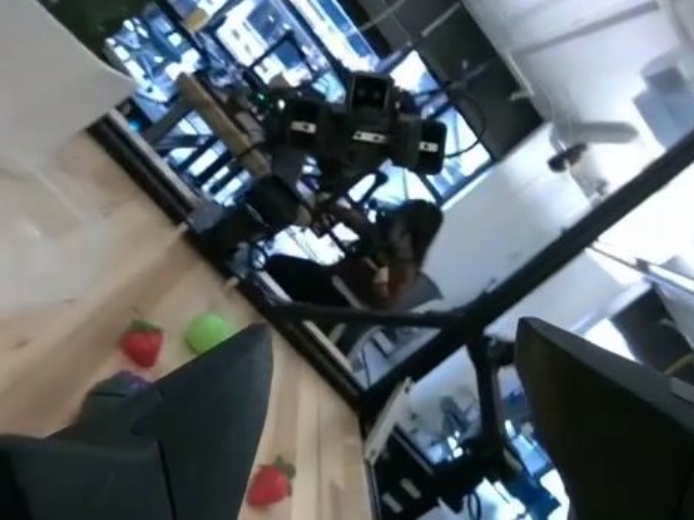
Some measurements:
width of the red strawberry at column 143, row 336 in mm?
32 mm
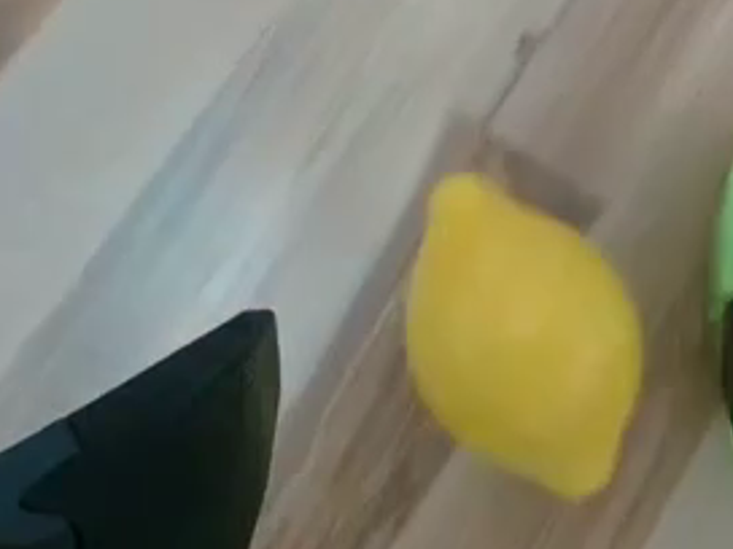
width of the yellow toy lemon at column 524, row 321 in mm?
46 mm
